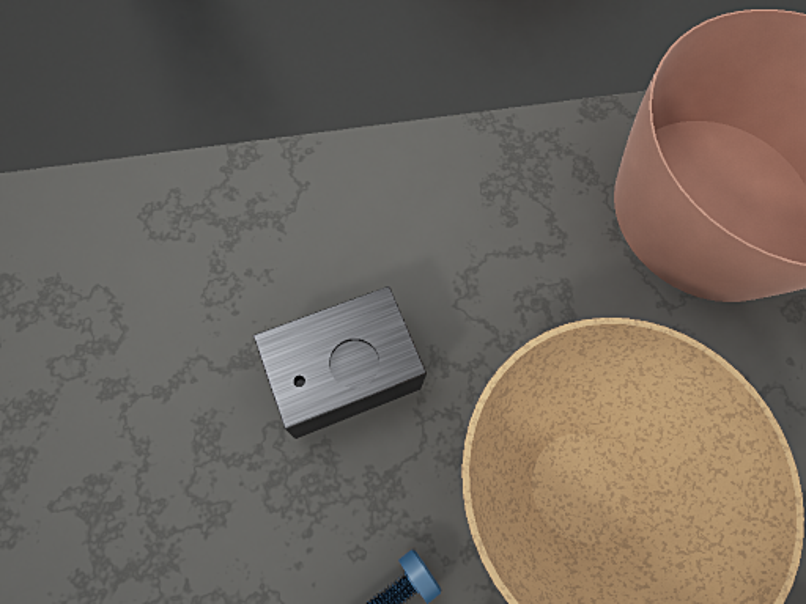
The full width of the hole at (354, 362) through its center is 2.4 centimeters.
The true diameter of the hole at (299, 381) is 0.6 centimeters.
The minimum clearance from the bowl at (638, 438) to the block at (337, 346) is 3.1 centimeters.
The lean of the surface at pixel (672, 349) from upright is 16 deg.
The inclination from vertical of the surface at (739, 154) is 90 deg.
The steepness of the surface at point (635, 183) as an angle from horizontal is 80 deg.
